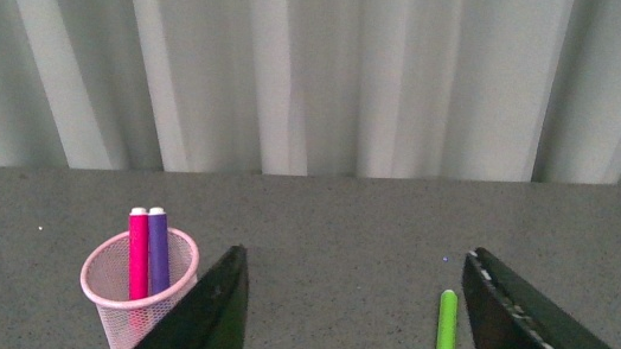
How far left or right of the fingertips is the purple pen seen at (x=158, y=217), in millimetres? 133 millimetres to the left.
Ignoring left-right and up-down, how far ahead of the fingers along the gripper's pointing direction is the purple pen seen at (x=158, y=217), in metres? 0.232 metres.
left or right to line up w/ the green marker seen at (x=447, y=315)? Right.
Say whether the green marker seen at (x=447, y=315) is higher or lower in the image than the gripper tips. Lower.
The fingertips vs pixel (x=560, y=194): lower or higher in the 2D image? Lower.
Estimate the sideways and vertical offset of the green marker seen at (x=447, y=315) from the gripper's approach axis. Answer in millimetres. 116 millimetres to the right, 270 millimetres down.
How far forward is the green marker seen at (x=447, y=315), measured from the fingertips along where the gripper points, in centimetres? 22.2 centimetres.
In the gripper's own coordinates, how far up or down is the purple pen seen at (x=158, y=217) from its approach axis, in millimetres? 168 millimetres down.
